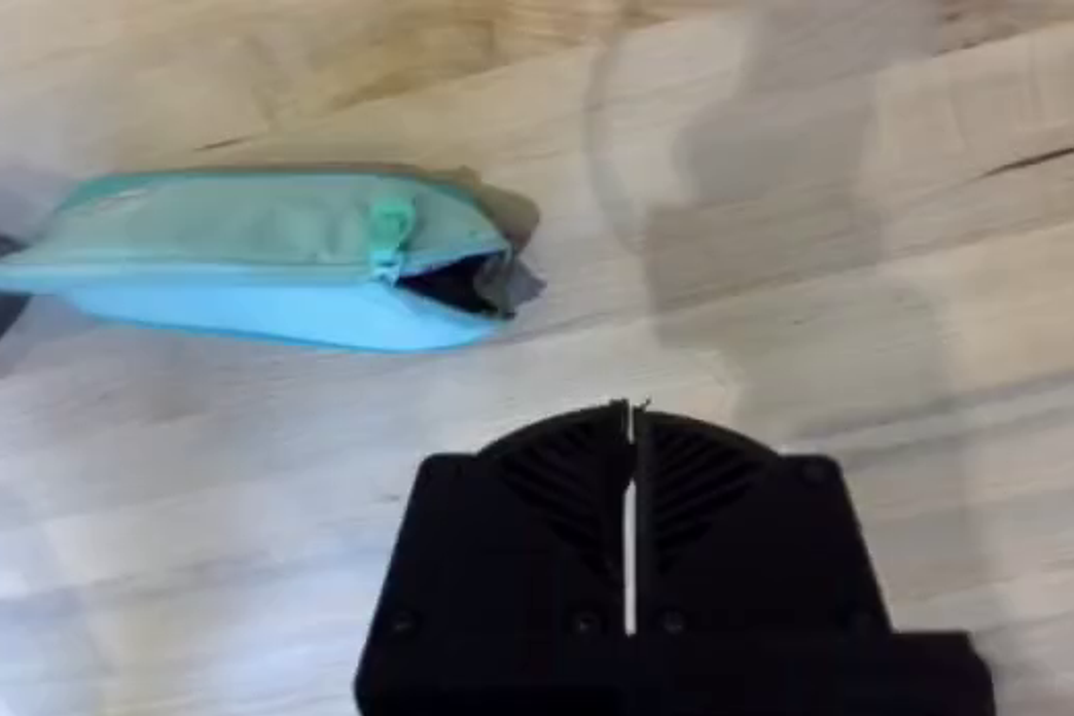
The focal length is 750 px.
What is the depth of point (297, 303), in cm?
32.6
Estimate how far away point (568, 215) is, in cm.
38.7
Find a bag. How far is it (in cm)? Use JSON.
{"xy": [223, 260], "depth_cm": 30.8}
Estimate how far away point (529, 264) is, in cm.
39.5
